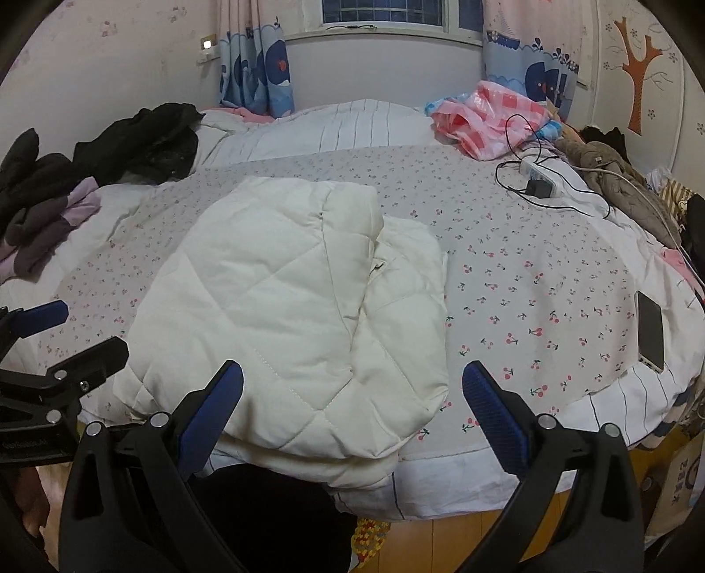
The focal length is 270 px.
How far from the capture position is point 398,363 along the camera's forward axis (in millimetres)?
198

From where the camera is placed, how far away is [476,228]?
43.2 centimetres

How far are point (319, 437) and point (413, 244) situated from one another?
241 millimetres

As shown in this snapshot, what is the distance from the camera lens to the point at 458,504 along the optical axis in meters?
0.191

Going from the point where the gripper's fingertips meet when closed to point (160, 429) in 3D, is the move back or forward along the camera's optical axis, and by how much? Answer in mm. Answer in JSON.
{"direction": "back", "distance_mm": 71}

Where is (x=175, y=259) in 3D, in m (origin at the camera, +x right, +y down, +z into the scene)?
(-0.175, -0.028, 0.231)

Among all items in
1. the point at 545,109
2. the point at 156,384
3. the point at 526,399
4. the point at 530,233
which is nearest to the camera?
the point at 156,384

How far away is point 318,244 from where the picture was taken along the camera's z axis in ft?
0.723

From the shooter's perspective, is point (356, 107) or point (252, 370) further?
point (356, 107)

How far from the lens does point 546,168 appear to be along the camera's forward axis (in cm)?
60.8

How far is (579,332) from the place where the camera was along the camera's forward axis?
0.249m

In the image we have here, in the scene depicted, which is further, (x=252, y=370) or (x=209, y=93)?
(x=209, y=93)

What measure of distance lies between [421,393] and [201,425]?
15.4 centimetres

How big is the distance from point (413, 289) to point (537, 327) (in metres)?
0.175

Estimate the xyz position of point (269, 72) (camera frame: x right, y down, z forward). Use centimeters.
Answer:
(-35.0, -93.4, 86.7)

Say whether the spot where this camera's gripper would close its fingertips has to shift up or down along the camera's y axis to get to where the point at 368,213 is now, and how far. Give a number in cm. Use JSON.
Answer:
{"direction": "up", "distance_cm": 10.8}

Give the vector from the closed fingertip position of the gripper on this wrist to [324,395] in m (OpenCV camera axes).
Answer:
(-0.017, 0.028, 0.025)

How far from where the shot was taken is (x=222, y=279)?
197 mm

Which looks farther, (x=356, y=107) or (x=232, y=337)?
(x=356, y=107)

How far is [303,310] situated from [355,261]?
0.065 metres

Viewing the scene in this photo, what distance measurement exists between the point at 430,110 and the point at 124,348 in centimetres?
112.1

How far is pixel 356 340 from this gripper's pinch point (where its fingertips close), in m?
0.078

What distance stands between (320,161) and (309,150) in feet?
0.399

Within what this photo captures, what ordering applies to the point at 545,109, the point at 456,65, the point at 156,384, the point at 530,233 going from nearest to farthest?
the point at 156,384 → the point at 530,233 → the point at 545,109 → the point at 456,65

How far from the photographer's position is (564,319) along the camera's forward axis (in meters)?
0.265

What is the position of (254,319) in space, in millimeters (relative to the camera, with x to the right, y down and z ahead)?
(-65, 22, 177)

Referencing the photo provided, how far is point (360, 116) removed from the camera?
877mm
